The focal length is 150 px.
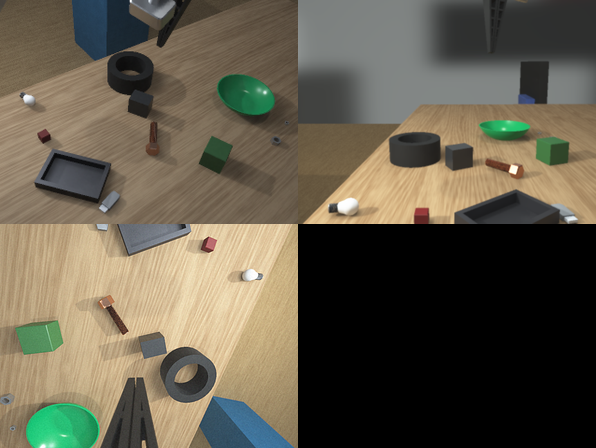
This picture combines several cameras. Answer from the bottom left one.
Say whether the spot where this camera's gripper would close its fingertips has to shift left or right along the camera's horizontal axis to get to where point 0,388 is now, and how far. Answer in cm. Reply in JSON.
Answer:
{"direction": "left", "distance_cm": 29.7}

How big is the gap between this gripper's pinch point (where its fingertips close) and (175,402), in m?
0.338

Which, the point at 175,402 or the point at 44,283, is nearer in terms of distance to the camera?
the point at 44,283

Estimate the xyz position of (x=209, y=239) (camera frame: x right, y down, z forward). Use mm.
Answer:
(112, -179, 277)

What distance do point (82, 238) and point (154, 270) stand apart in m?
0.138

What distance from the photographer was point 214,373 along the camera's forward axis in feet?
1.065

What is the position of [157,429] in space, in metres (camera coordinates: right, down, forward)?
(0.024, 0.252, 0.404)

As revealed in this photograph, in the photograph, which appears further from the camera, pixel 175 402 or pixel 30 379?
pixel 175 402

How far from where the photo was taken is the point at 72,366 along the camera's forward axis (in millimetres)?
320

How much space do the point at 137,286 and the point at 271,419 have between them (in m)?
2.370

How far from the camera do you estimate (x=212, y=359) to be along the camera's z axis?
37.1 cm

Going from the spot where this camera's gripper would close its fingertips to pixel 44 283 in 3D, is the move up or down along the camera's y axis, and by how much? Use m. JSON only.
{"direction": "up", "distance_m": 0.124}

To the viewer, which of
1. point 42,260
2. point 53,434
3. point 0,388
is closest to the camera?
point 42,260

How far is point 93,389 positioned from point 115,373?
0.204 feet

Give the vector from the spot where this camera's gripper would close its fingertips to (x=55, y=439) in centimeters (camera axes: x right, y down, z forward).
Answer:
(-20.8, 20.8, 25.5)

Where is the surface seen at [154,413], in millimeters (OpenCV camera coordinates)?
(15, 202, 388)

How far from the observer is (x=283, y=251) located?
4.129ft

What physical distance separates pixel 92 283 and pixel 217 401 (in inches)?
62.86

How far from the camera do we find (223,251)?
305 mm

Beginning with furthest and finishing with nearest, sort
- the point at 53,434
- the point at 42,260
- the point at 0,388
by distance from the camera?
the point at 53,434 > the point at 0,388 > the point at 42,260

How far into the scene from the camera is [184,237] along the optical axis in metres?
0.287

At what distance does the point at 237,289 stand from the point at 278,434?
5.179 ft

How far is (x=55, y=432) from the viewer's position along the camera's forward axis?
0.349 m

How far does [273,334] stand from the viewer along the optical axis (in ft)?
4.820

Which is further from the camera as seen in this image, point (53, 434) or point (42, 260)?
point (53, 434)

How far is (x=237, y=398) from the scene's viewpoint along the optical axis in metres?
1.618

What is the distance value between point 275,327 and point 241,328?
1.485 meters
